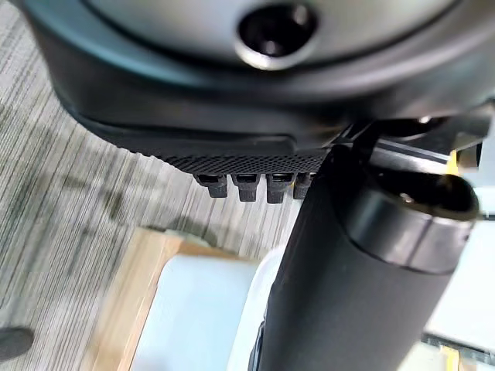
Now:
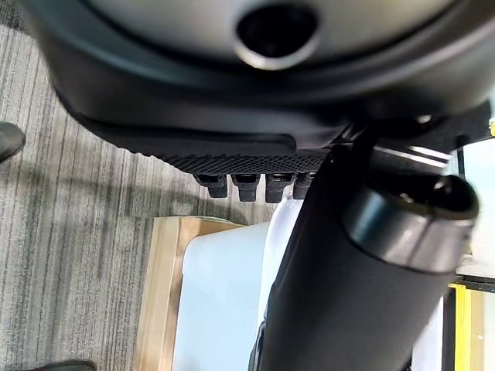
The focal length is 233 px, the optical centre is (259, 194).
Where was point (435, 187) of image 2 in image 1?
on the gripper
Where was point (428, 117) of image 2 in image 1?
on the gripper
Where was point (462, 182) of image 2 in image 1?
on the gripper
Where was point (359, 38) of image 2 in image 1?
on the gripper
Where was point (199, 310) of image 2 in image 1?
[174, 320]
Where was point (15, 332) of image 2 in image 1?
out of view
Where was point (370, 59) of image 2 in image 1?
on the gripper
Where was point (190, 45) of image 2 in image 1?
on the gripper
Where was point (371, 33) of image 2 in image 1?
on the gripper
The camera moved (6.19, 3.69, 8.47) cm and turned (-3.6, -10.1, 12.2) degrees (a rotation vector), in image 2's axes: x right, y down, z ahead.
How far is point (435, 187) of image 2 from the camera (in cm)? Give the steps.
Match in image 1: it moves with the camera, so can't triangulate
Depth: about 6.1 cm
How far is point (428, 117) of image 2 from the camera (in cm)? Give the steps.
Match in image 1: it moves with the camera, so can't triangulate
Depth: about 5.2 cm
